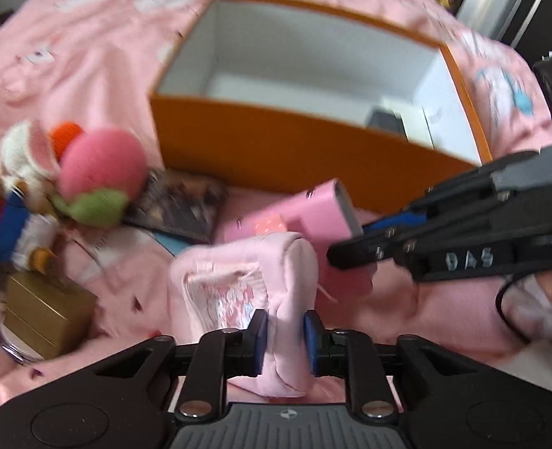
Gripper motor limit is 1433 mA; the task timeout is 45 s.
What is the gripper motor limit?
1433 mA
Estimate depth: pixel [267, 256].
6 inches
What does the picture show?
Black robotic grippers work around pink objects on a patterned cloth, with an open box and colorful items nearby.
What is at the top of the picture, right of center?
It is an open box with orange-brown sides and a pale inside.
What's the camera's distance to the point near [245, 295]?
6 inches
Could you work out the distance between the point near [245, 295] and the pink patterned bedspread near [91, 71]?
15 inches
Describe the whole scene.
A black gripper is over a pink patterned cloth with a pink object between its jaws. An open box with orange-brown sides and a pale inside sits behind it, and a group of colorful soft-looking items lies on the left. Another black mechanical arm reaches in from the right.
